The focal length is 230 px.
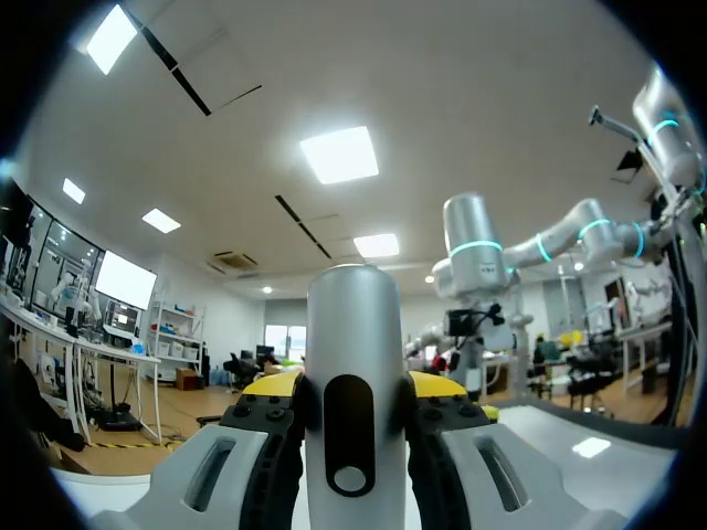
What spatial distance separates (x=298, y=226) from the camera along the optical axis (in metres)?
3.110

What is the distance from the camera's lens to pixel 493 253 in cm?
33.6

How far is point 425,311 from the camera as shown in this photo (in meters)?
4.821

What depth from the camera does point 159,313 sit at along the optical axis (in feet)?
9.664

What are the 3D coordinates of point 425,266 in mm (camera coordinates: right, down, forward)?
(1215, -120, 4151)

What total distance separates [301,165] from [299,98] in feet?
2.470

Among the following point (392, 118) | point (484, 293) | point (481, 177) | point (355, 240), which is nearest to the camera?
point (484, 293)

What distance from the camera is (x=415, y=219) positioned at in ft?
9.673

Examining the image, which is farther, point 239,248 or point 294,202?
point 239,248

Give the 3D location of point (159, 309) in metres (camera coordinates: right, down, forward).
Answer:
(-3.521, 0.645, 2.980)

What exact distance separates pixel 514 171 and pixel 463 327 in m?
2.530

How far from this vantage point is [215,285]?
4.723 metres

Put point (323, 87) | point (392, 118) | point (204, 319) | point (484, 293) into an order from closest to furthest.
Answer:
point (484, 293)
point (323, 87)
point (392, 118)
point (204, 319)

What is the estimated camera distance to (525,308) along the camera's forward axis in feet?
13.825

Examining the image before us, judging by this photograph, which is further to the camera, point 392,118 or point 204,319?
point 204,319

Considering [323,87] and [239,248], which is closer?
[323,87]

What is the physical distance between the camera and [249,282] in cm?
482.7

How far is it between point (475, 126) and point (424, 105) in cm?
51.2

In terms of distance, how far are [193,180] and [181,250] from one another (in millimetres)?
2197

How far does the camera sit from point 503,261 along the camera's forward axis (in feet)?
1.115

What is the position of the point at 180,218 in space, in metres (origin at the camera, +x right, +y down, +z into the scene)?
(-2.631, -0.815, 2.646)

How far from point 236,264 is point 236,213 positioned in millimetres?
1767

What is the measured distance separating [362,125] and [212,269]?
4.355m
